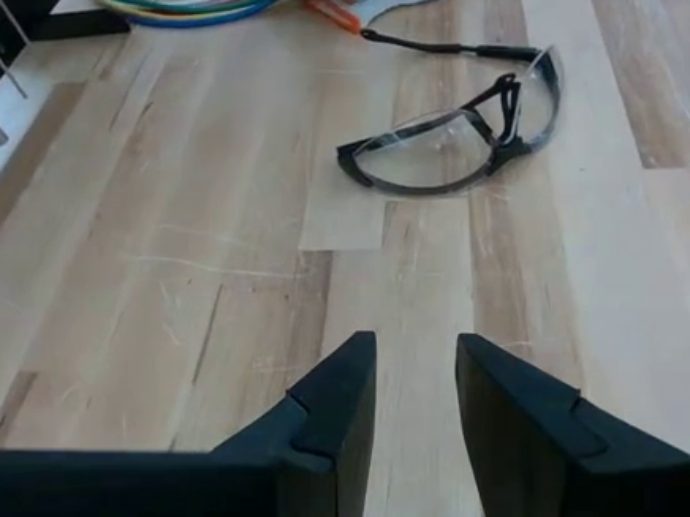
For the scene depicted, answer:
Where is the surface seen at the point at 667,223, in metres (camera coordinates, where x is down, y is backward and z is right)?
(-0.017, -0.240, 0.156)

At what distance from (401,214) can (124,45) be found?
295 mm

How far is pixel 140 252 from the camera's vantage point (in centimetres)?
29.0

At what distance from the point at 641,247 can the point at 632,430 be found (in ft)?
0.666

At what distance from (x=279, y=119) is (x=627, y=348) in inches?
9.50

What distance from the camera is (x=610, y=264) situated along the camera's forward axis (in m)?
0.233

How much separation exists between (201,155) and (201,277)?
9.4cm

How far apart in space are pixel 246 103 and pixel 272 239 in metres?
0.122

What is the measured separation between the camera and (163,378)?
24.3 cm

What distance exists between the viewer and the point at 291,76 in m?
0.359

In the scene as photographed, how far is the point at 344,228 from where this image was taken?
0.898 ft

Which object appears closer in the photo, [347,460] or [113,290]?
[347,460]

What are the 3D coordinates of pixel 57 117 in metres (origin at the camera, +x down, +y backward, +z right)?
(-0.101, -0.379, -0.206)

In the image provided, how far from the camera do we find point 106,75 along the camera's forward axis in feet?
1.314

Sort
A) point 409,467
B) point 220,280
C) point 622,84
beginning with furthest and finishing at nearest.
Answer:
point 622,84, point 220,280, point 409,467

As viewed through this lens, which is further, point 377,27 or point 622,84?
point 377,27

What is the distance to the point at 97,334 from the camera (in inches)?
10.38

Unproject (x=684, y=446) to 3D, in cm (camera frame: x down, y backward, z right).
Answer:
(7.1, -18.5, 12.9)

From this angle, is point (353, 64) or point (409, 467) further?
point (353, 64)

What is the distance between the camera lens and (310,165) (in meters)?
0.306

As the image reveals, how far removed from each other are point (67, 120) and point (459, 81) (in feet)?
0.905

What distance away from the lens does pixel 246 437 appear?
6.4cm

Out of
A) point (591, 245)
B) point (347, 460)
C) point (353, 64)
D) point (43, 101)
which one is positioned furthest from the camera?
point (43, 101)
